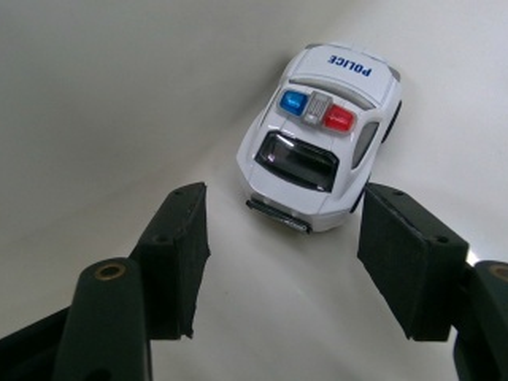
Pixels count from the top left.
### Could you estimate how far the white toy police car is from the camera?
9.4 cm

### Teleop here, how wide is the white toy police car so I can set the jaws?
3.6 cm

### The white toy police car: how long?
6.2 cm

